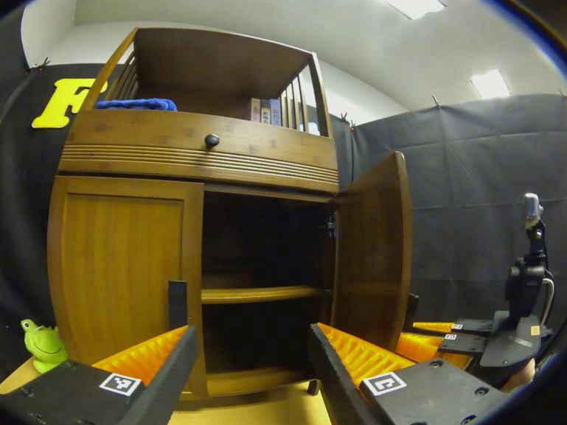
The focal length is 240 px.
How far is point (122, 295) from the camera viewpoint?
30.2 cm

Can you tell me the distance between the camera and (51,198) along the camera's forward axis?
252 millimetres

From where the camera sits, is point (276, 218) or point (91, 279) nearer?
point (91, 279)

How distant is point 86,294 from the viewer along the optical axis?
0.886 ft

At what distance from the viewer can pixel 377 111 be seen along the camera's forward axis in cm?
194.7

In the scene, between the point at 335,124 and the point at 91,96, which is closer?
the point at 91,96

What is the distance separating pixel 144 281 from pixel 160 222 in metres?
0.12

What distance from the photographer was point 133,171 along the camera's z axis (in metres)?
0.33

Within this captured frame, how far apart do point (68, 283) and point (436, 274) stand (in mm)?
1276

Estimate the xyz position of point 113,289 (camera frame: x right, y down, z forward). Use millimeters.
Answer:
(-276, 147, 297)

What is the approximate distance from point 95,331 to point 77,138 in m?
0.40

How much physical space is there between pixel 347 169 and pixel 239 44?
0.95m

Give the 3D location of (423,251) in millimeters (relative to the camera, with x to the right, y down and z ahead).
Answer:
(683, 205, 985)

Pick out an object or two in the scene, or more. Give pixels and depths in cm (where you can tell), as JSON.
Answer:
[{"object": "shelf", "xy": [260, 294], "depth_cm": 41.3}, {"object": "blue cloth", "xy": [136, 104], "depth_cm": 38.0}, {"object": "dark handle", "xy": [178, 303], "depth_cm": 31.2}, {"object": "wooden shoe cabinet", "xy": [198, 153], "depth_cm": 38.9}, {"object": "green frog toy", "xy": [41, 344]}]

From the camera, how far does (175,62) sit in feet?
1.92

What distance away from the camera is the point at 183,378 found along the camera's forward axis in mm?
93

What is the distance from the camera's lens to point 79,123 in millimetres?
289

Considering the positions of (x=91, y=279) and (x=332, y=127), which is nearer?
(x=91, y=279)
